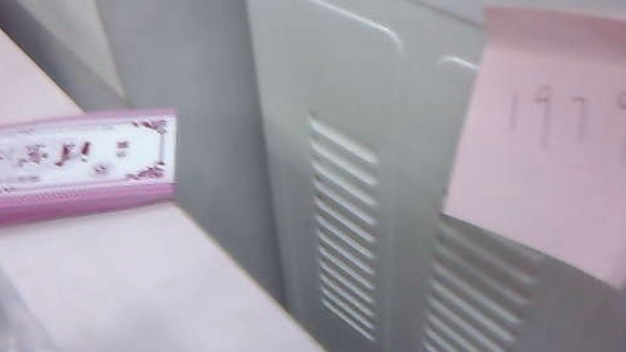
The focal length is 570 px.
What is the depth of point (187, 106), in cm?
35.1
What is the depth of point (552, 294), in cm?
23.8
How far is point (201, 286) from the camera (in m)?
0.202
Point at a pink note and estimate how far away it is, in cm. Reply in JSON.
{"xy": [566, 136], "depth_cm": 18.0}
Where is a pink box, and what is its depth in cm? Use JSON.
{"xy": [37, 163], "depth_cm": 24.6}
